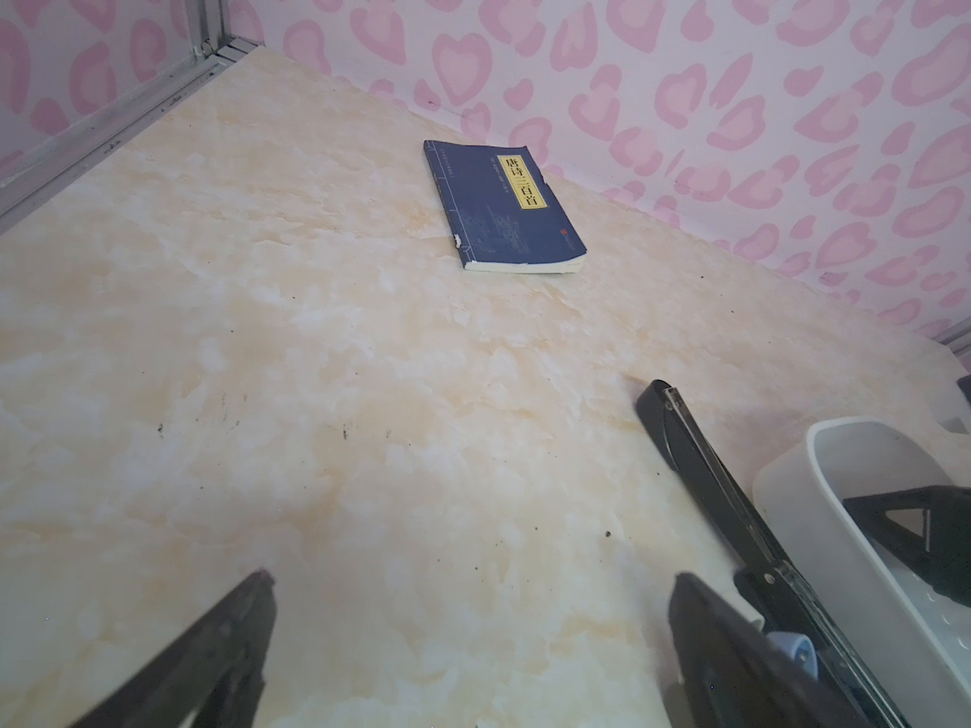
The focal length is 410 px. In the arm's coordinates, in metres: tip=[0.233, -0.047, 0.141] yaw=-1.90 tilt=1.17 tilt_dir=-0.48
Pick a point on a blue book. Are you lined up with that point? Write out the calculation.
Blue book: pixel (513, 231)
Going straight down, the gripper lands at: (367, 658)
Error right in the picture ≈ 0.092 m
Error up in the picture ≈ 0.336 m
Picture right, in the arm's axes = (cos(yaw), sin(yaw)) = (cos(-1.90), sin(-1.90)) = (-0.323, -0.946)
Picture up, in the arm's axes = (-sin(yaw), cos(yaw)) = (0.946, -0.323)
Move = error right × picture right + error up × picture up = 0.092 × (-0.323, -0.946) + 0.336 × (0.946, -0.323) = (0.288, -0.196) m
Target = tip + move = (0.233, -0.047) + (0.288, -0.196) = (0.521, -0.243) m
Length of the move = √(0.288² + (-0.196)²) = 0.348 m
Lined up (within 0.02 m)? 0.348 ≥ 0.02, so no
